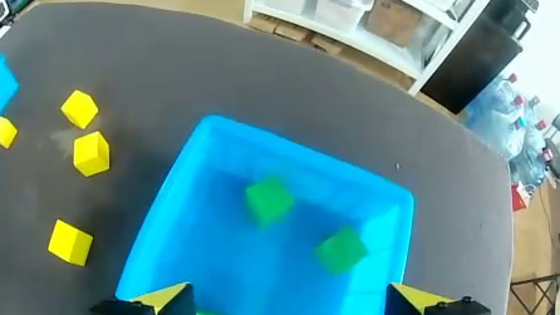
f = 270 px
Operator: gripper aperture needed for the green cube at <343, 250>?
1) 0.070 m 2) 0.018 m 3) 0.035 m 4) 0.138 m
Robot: 3
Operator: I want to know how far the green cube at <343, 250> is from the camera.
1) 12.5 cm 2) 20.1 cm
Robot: 2
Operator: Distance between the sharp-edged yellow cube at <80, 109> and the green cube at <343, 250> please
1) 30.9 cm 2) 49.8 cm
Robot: 1
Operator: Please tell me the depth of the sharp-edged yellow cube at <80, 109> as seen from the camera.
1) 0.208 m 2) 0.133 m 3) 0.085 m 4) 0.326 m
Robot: 1
